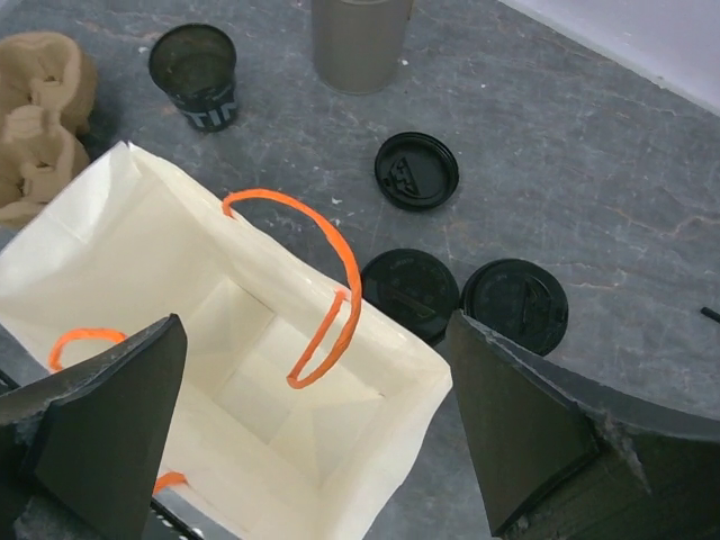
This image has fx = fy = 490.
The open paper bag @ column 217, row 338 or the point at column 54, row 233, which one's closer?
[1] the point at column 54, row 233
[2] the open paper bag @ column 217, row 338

1

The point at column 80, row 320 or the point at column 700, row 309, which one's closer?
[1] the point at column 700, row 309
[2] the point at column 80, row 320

2

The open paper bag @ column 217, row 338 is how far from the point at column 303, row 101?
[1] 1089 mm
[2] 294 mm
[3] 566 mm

2

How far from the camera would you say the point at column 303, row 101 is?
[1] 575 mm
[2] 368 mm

1

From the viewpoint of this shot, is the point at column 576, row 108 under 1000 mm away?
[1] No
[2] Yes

2

